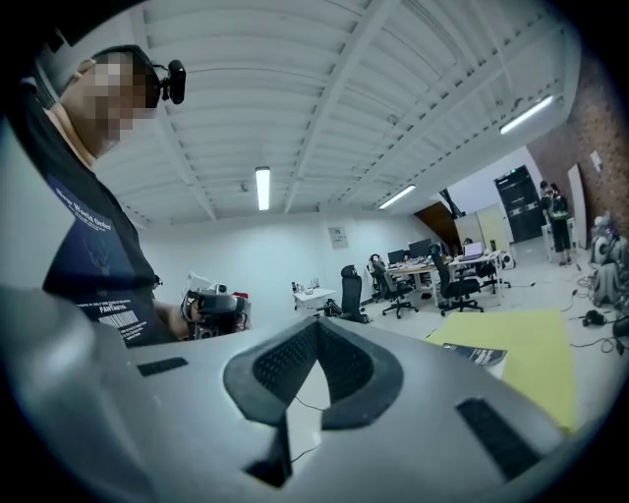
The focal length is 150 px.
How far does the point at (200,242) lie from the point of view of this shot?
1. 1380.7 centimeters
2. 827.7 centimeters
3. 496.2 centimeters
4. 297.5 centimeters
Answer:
4.
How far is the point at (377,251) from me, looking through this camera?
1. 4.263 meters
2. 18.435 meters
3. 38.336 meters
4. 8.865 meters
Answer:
1.
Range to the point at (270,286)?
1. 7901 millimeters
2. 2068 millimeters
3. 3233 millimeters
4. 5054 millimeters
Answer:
3.
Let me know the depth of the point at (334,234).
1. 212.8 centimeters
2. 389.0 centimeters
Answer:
2.
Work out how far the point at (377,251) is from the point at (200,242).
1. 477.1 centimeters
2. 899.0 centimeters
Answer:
1.
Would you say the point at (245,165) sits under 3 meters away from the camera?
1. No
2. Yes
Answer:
2.
